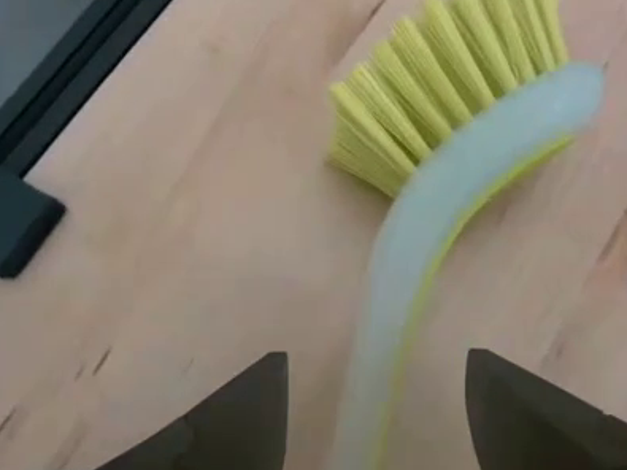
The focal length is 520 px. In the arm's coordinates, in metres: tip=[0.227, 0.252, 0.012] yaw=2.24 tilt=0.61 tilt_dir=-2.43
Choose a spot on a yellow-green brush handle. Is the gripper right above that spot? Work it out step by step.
Yellow-green brush handle: at (532, 121)
Where the gripper would land: (379, 376)
Offset right in the picture ~ 0.036 m
Offset up in the picture ~ 0.057 m
Picture right, in the arm's axes = (cos(yaw), sin(yaw)) = (cos(2.24), sin(2.24)) = (-0.620, 0.784)
Picture up, in the arm's axes = (-sin(yaw), cos(yaw)) = (-0.784, -0.620)
Move = offset right * picture right + offset up * picture up = 0.036 * (-0.620, 0.784) + 0.057 * (-0.784, -0.620) = (-0.067, -0.007) m
New position = tip + move = (0.227, 0.252) + (-0.067, -0.007) = (0.160, 0.245) m
Distance to move = sqrt((-0.067)**2 + (-0.007)**2) = 0.067 m
Lined up (within 0.02 m)? 0.067 >= 0.02, so no
